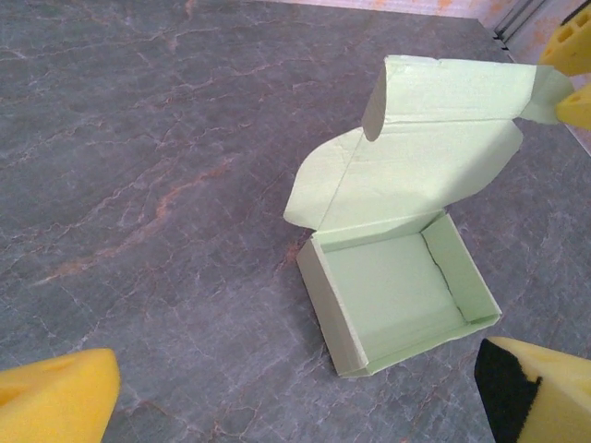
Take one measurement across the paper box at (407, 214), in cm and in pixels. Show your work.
Real span ≈ 20.9 cm
Endpoints: (356, 376), (457, 60)
Apparent span = √((457 - 356)² + (376 - 60)²) = 332 px
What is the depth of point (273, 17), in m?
0.47
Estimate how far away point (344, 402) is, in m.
0.27
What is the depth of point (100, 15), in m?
0.37
